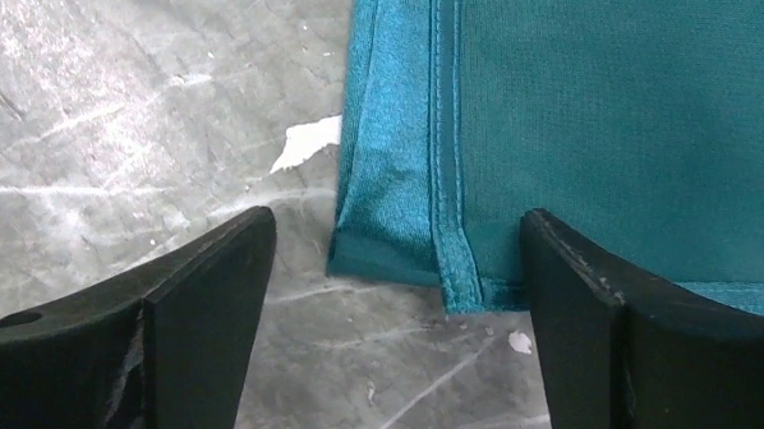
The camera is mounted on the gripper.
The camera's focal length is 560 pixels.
> lateral offset of the napkin located at x=699, y=38 from the gripper fingers?
right: 9 cm
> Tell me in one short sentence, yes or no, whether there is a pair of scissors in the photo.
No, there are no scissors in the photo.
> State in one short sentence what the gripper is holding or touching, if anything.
The gripper isn't clearly holding anything, though its right finger is over or touching the teal cloth.
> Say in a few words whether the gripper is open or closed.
The gripper is open.
